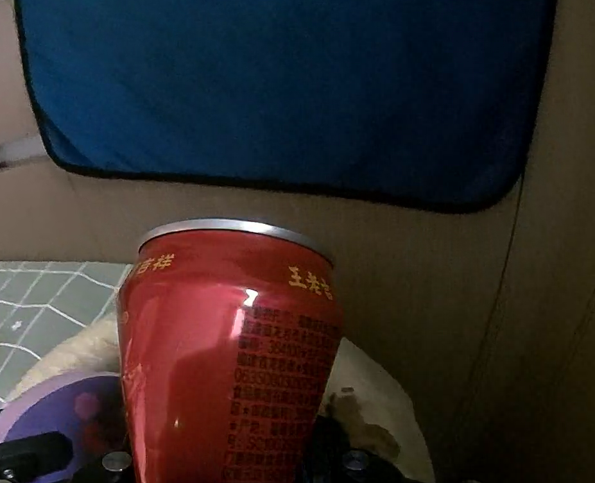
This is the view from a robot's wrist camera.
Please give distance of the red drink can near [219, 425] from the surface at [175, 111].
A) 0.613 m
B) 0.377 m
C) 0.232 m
C
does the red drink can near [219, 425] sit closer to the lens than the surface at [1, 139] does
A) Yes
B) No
A
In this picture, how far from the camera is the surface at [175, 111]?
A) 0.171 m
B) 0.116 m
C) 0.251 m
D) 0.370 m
C
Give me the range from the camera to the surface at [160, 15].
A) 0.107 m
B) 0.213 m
B
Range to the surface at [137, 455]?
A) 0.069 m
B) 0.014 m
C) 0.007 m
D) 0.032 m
A
